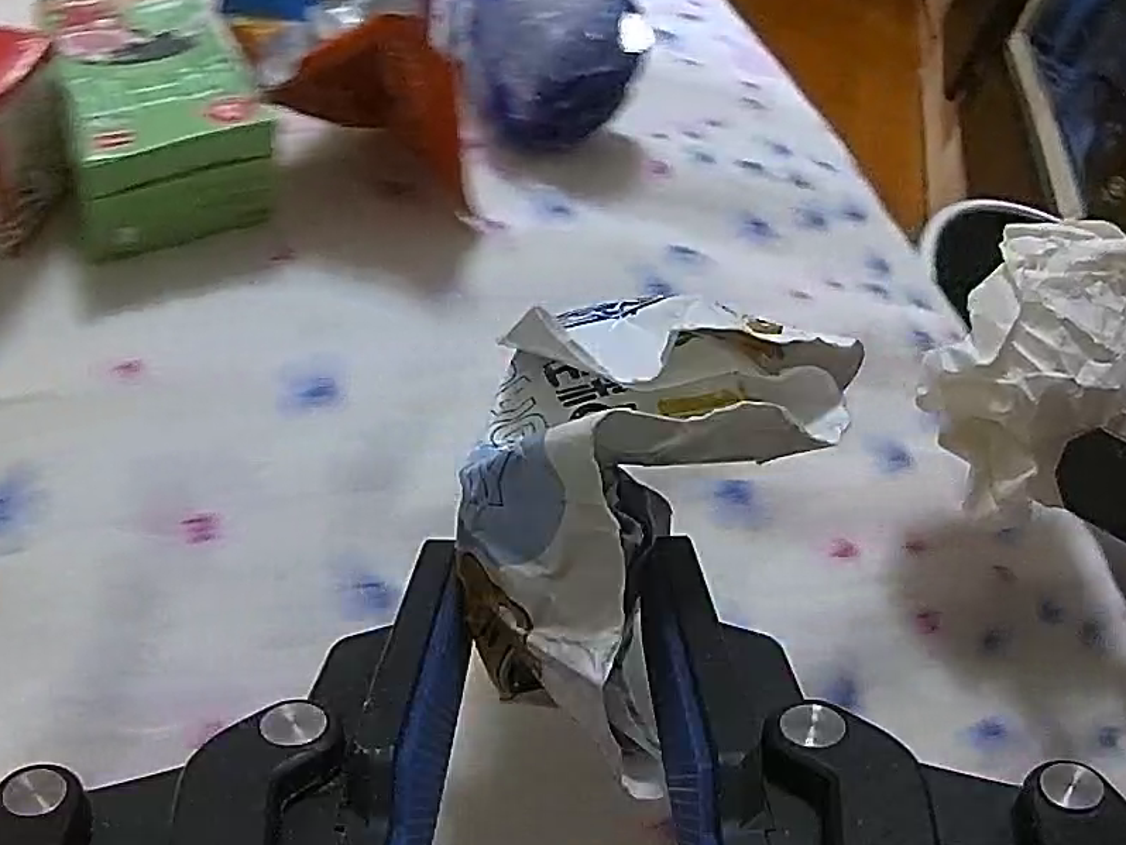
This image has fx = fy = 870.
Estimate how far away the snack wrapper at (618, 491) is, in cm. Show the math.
Physical size ~ 6.0 cm
Edge pixels: (513, 696), (716, 304)
Size in the image = sqrt((716 - 513)**2 + (696 - 304)**2) = 441 px
Distance from the camera = focal length * physical size / size in the image = 870 * 6.0 / 441 = 11.8 cm
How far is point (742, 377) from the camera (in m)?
0.118
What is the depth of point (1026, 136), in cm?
95.3
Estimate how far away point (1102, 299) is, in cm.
15.6
